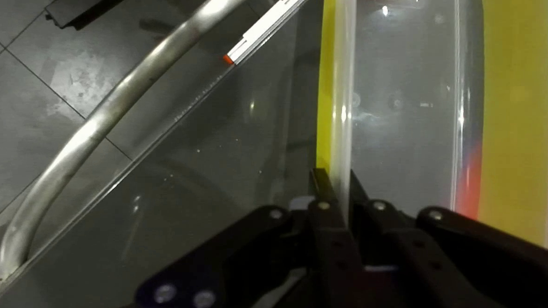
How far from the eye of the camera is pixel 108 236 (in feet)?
0.852

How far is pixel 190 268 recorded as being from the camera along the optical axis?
0.092m

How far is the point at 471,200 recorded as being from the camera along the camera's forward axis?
20.8 cm

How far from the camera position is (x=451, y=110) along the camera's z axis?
0.694 ft

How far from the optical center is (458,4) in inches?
8.40

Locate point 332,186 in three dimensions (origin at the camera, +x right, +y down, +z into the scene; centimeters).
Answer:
(2.6, 1.4, 15.0)

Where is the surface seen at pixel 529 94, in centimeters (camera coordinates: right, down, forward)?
(14.6, -3.4, 19.7)

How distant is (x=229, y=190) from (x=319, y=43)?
0.134 m

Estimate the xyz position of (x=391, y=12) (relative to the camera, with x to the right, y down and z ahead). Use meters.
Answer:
(0.074, -0.090, 0.218)

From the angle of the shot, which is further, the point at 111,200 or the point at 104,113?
the point at 104,113

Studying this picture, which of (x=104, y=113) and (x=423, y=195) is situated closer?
(x=423, y=195)

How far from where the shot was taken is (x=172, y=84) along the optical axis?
3.267 ft

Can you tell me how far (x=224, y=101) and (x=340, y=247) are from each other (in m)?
0.185

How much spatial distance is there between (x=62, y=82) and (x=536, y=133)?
106.5 cm

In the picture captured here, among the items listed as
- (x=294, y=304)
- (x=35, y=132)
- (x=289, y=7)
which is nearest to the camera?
(x=294, y=304)

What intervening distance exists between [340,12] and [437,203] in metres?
0.131

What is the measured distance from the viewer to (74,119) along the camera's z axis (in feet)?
3.173

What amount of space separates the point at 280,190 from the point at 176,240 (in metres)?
0.093

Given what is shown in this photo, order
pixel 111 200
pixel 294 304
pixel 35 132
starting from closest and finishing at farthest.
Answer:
pixel 294 304, pixel 111 200, pixel 35 132

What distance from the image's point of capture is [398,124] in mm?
211

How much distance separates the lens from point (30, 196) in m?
0.317

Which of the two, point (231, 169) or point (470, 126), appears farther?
point (231, 169)

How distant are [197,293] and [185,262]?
0.042 feet
